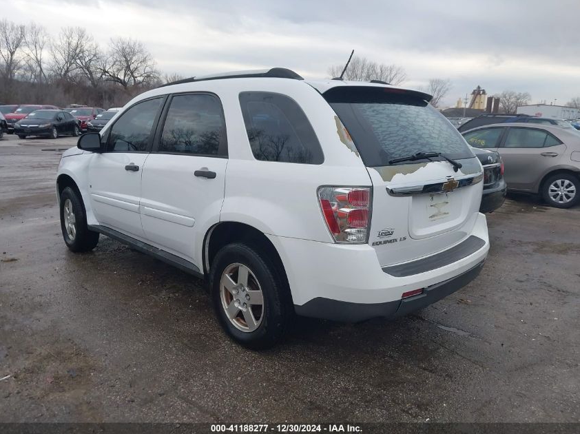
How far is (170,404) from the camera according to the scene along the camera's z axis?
261 centimetres

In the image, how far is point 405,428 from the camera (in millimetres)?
2462

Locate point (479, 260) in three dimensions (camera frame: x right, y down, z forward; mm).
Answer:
(1347, 312, 3240)

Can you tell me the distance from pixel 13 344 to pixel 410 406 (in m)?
2.73

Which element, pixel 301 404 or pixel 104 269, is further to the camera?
pixel 104 269

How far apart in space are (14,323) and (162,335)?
1.20 m

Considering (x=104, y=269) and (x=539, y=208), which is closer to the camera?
(x=104, y=269)

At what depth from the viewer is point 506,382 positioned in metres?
2.88

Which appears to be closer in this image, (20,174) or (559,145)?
(559,145)

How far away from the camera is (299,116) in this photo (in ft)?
9.27

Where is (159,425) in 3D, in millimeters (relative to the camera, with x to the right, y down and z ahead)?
(-702, 1120, 2444)

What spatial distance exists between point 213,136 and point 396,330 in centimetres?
205

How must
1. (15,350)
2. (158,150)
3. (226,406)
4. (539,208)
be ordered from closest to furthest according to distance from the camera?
(226,406) → (15,350) → (158,150) → (539,208)

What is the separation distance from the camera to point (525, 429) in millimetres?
2459

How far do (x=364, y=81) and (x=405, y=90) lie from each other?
0.30m

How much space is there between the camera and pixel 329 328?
3571mm

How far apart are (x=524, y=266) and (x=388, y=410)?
3349 mm

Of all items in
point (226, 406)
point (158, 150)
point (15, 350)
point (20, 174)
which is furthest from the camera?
point (20, 174)

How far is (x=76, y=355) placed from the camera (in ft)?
10.2

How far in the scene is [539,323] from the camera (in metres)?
3.73

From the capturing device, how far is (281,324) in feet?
9.59

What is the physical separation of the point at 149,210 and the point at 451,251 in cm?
244

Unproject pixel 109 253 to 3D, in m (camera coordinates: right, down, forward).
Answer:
(-2.11, 0.43, 5.32)
